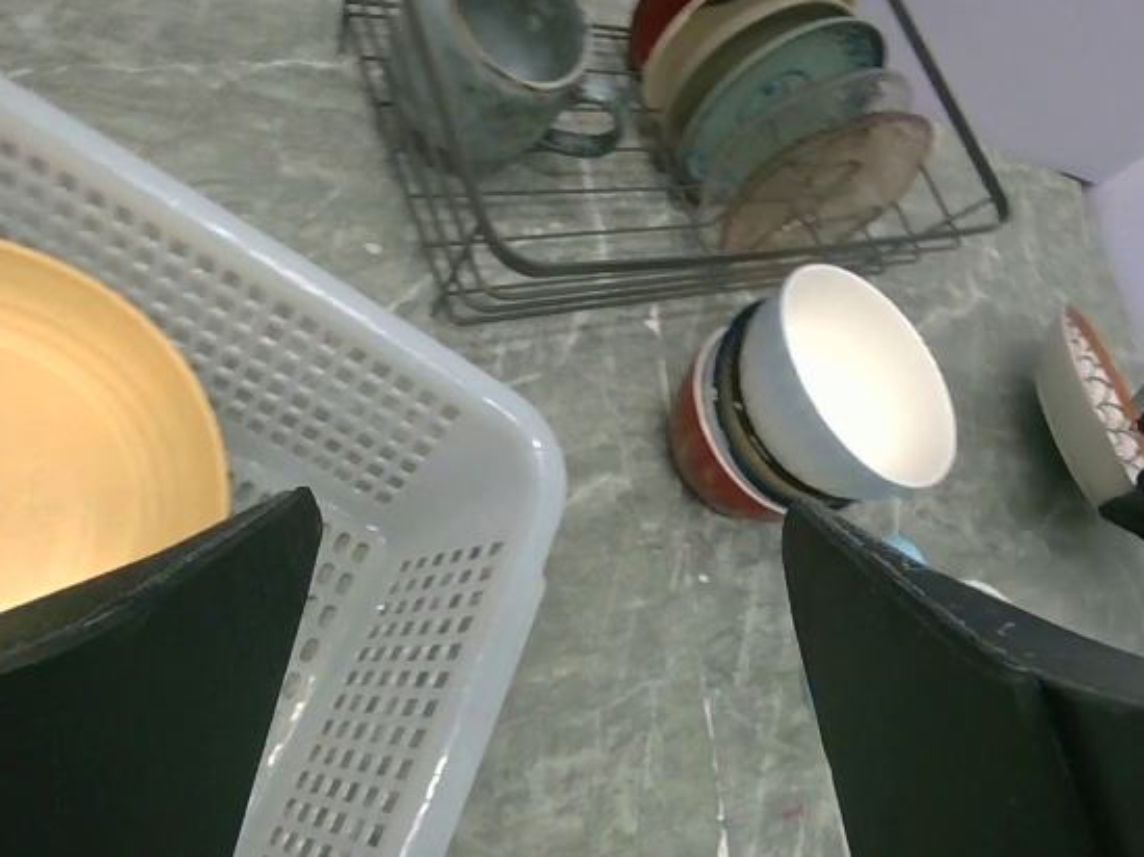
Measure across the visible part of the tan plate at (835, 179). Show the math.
Actual size ≈ 14.3 cm
Edges: (719, 229), (930, 145)
Size in the image = √((930 − 719)² + (229 − 145)²) = 227 px
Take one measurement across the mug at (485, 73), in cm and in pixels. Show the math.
Actual size ≈ 10.5 cm
Edges: (403, 111), (588, 26)
Size in the image = √((588 − 403)² + (111 − 26)²) = 204 px
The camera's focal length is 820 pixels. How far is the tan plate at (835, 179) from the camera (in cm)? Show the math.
Distance = focal length × actual size ÷ size in the image = 820 × 14.3 ÷ 227 = 51.7 cm
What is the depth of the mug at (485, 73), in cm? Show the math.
Distance = focal length × actual size ÷ size in the image = 820 × 10.5 ÷ 204 = 42.2 cm
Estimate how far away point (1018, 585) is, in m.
0.588
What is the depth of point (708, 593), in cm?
45.7
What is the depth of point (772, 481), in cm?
39.8
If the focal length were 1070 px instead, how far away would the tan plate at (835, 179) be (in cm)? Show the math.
Distance = focal length × actual size ÷ size in the image = 1070 × 14.3 ÷ 227 = 67.4 cm
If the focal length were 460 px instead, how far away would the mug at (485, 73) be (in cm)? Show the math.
Distance = focal length × actual size ÷ size in the image = 460 × 10.5 ÷ 204 = 23.7 cm
